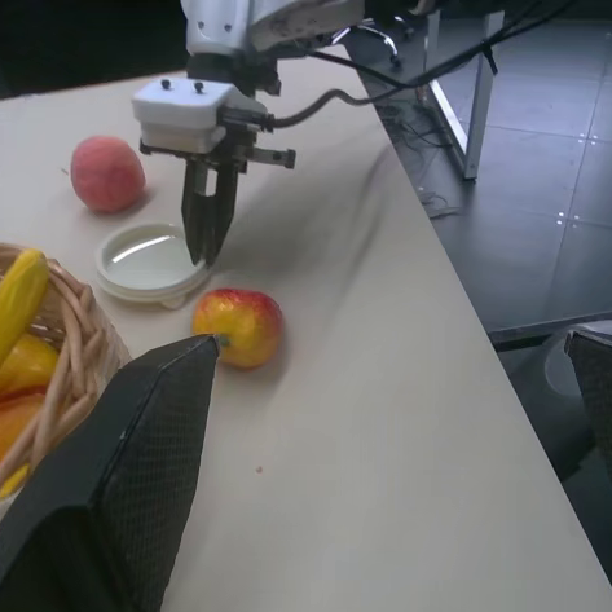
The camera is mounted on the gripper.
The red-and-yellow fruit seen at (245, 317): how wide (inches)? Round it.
2 in

